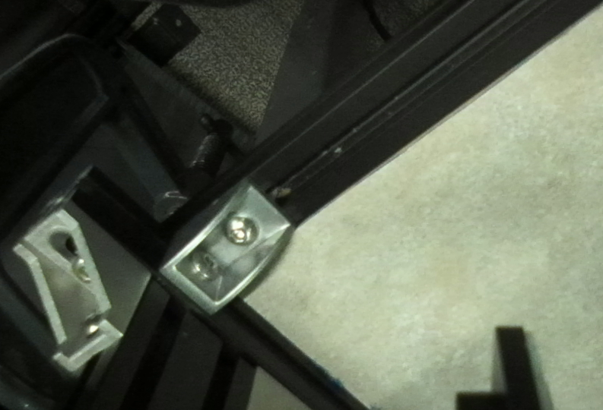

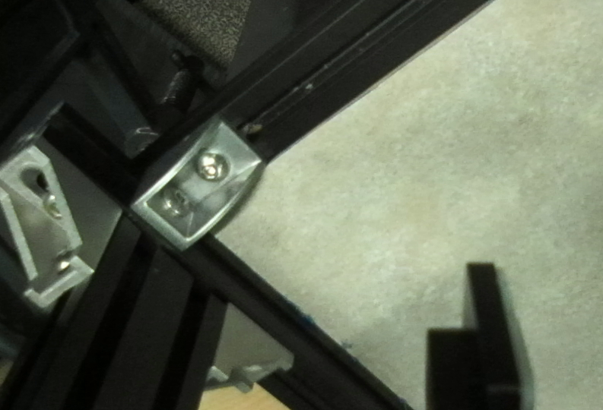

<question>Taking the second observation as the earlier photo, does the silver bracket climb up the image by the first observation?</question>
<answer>No</answer>
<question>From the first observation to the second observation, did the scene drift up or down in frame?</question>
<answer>Up</answer>
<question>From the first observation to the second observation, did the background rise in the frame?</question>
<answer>Yes</answer>
